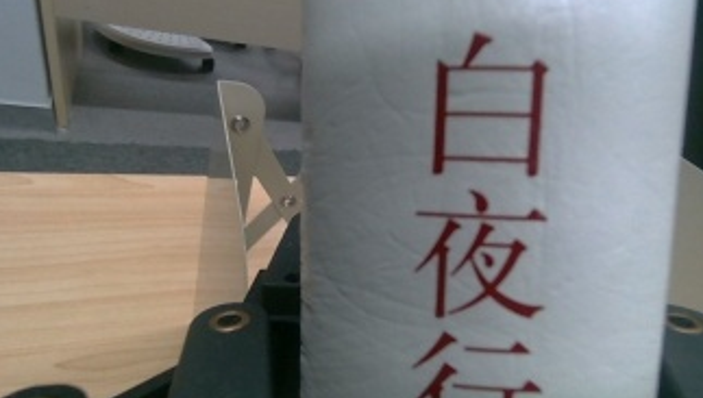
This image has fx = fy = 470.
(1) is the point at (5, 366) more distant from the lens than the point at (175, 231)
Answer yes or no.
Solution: no
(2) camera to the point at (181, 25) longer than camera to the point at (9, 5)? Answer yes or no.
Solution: yes
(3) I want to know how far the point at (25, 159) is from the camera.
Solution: approx. 119.2 centimetres
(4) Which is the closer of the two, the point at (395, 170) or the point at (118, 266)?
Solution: the point at (395, 170)
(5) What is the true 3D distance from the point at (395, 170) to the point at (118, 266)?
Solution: approx. 32.4 centimetres
